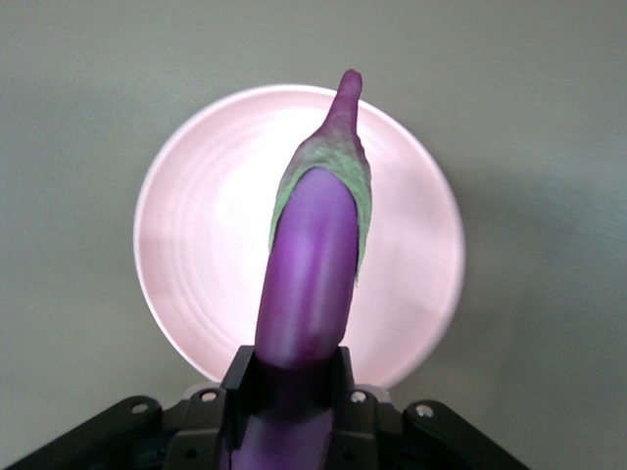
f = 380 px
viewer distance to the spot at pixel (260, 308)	14.0 cm.
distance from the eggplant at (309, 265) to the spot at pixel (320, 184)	2.8 cm.
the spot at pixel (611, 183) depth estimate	22.3 cm.
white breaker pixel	No white breaker in view.
